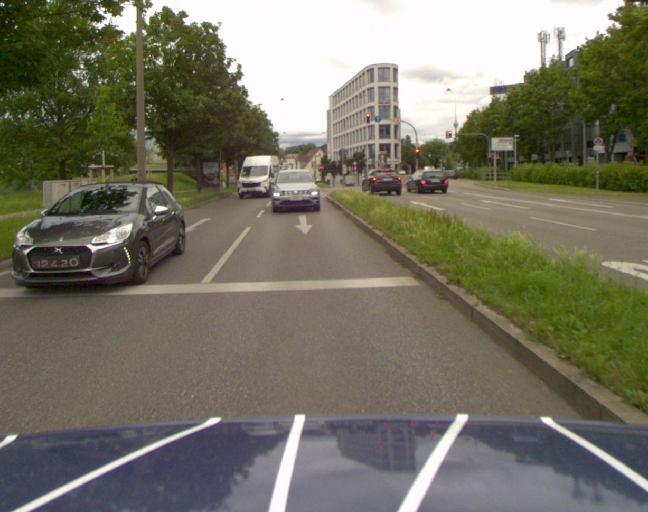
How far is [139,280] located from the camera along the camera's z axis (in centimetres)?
679

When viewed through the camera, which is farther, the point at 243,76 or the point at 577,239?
the point at 243,76

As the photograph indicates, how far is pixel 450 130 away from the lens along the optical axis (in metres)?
59.3

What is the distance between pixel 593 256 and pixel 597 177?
23.8 m

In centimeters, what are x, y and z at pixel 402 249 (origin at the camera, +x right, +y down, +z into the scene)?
(137, -16, 880)

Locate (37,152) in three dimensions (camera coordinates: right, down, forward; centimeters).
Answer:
(-1632, -580, 2591)

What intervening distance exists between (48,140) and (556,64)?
56.5 meters

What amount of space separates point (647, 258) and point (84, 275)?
9096 mm

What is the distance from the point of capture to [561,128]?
5507 cm

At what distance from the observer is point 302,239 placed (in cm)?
1185

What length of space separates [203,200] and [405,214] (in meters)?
15.5

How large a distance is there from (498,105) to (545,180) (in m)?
44.6

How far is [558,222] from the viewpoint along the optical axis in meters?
14.0

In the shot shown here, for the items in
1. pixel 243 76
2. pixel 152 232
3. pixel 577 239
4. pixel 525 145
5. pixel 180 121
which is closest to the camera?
pixel 152 232

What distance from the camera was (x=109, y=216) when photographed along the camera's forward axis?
8266 mm

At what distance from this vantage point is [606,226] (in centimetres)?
1291

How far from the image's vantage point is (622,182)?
2611 centimetres

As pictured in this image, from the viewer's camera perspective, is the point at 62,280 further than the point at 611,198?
No

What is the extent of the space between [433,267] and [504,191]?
84.2 feet

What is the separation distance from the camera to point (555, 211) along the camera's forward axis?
58.2 ft

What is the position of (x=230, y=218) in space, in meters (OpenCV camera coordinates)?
(-3.46, -1.40, 17.36)

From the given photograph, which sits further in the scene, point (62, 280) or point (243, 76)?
point (243, 76)

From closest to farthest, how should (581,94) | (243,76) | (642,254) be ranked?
(642,254), (243,76), (581,94)
